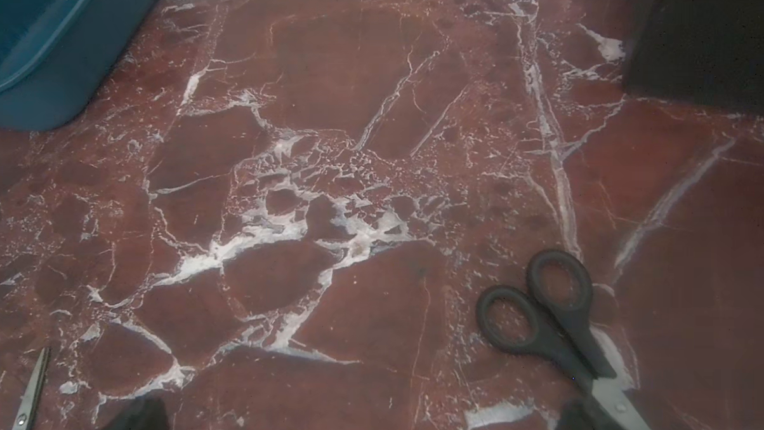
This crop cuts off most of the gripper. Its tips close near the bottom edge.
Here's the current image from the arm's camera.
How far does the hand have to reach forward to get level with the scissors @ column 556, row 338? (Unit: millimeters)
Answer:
That'd be 102 millimeters.
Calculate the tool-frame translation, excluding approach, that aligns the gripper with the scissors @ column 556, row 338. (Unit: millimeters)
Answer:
It's 102 millimeters right and 82 millimeters down in the gripper's frame.
